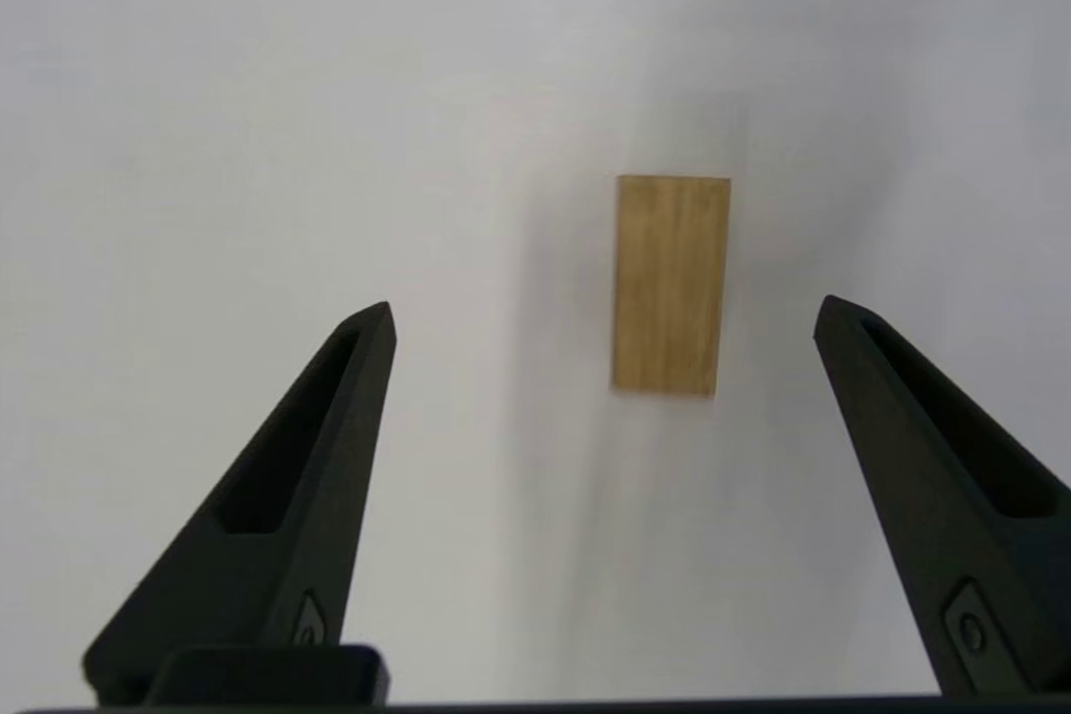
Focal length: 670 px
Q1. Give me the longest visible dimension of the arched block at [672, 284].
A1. Looks like 5.8cm.

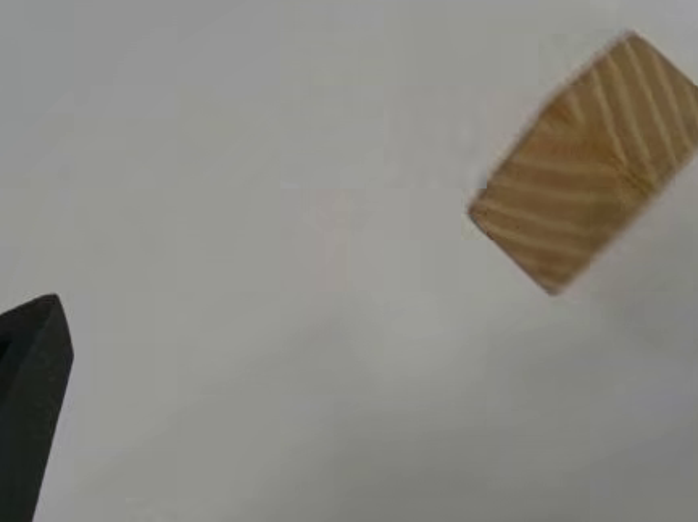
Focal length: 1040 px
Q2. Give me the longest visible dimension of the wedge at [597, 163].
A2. Looks like 4.9cm.

